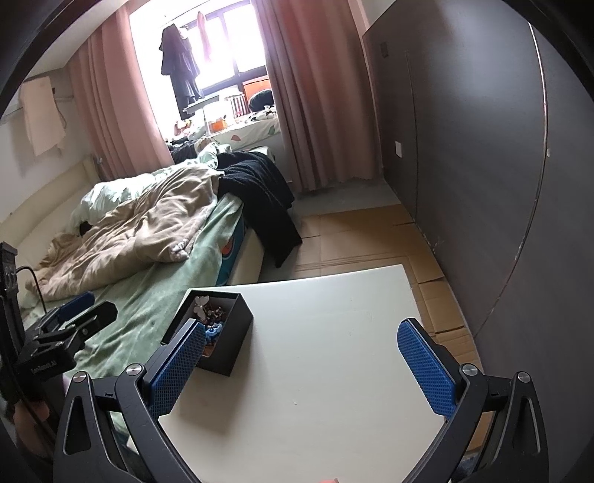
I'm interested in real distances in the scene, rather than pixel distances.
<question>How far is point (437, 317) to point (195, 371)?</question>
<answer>79.6 centimetres</answer>
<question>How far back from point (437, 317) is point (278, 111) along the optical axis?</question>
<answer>60.0 centimetres</answer>
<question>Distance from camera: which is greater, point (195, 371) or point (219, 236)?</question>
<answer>point (219, 236)</answer>
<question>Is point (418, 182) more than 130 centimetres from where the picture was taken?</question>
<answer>no</answer>
